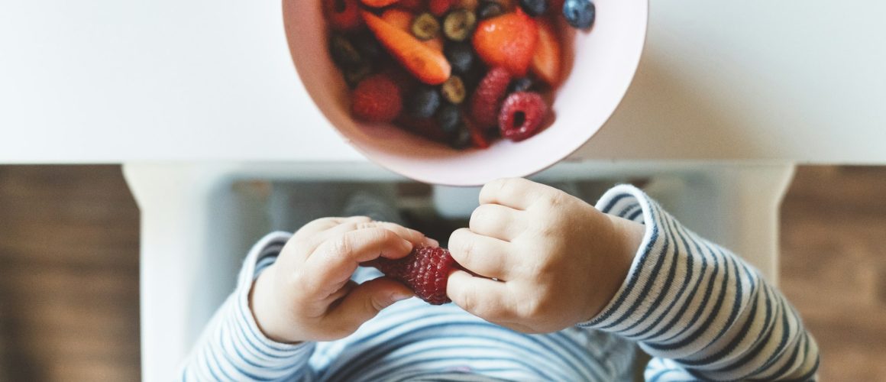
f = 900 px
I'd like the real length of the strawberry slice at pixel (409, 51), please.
1.4 inches.
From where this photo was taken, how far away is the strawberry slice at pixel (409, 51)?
11.8 inches.
